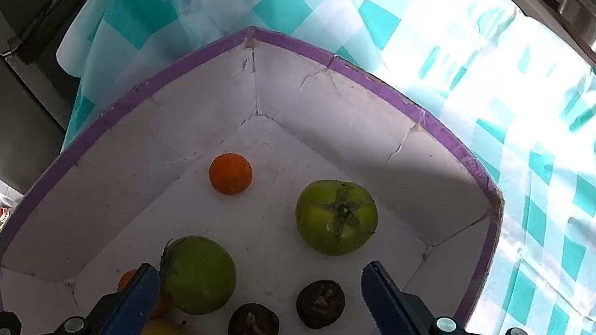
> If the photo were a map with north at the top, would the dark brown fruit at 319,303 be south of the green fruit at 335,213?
Yes.
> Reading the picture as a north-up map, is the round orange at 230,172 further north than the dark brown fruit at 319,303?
Yes.
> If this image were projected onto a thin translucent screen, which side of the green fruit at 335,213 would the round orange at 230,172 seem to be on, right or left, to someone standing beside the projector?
Left.
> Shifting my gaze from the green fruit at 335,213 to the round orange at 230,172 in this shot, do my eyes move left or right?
Left.
